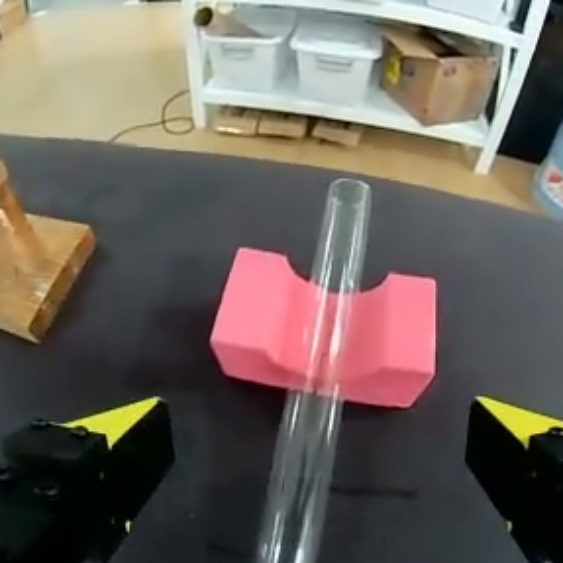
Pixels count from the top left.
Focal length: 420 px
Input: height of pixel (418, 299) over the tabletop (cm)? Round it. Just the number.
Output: 4
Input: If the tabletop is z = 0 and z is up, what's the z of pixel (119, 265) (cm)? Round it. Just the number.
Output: 0
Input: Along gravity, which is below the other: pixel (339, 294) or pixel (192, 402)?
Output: pixel (192, 402)
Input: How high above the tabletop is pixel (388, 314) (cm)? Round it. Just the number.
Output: 4
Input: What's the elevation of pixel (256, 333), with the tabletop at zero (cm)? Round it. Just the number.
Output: 4
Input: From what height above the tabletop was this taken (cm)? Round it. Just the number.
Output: 16
